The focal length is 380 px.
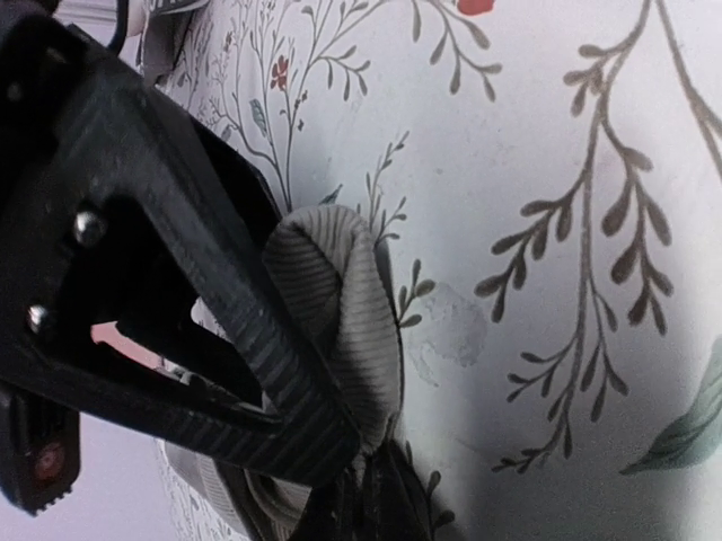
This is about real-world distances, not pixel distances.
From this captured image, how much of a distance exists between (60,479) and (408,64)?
0.582 ft

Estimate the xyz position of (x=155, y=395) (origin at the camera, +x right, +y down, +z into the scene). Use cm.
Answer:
(-3.7, 2.3, 6.0)

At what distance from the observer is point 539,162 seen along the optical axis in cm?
6.2

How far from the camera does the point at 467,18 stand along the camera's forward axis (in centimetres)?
7.1

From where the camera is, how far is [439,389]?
8.1cm

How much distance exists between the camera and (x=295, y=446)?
0.065 metres

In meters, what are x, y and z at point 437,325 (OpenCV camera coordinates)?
(0.017, 0.013, 0.082)

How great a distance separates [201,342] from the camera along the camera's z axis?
110mm

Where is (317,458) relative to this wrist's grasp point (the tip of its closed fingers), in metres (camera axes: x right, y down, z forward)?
(-0.008, -0.015, -0.027)

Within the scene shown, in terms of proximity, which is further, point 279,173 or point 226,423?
point 279,173

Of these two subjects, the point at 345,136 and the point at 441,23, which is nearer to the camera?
the point at 441,23

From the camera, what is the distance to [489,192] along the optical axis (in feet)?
0.233

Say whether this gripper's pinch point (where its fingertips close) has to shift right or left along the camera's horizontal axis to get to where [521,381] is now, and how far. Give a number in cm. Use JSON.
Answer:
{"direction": "right", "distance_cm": 3.0}

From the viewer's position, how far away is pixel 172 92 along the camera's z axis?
0.309 metres

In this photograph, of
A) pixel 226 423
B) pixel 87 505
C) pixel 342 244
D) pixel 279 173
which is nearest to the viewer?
pixel 226 423

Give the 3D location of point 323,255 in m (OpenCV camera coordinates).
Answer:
(-0.009, -0.003, 0.101)

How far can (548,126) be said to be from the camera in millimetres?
60

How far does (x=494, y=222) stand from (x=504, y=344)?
0.077ft

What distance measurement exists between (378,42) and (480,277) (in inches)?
2.73

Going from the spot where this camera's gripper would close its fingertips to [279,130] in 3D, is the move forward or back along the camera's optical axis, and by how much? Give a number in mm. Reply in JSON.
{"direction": "forward", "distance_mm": 43}

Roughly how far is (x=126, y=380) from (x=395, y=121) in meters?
0.082

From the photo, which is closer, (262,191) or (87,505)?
(262,191)

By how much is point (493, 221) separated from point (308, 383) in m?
0.045

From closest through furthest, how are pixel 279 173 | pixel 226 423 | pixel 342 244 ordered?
1. pixel 226 423
2. pixel 342 244
3. pixel 279 173

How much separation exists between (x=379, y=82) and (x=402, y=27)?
0.65 inches

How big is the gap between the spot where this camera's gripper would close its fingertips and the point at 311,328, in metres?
0.038

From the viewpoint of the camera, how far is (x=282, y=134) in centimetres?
13.5
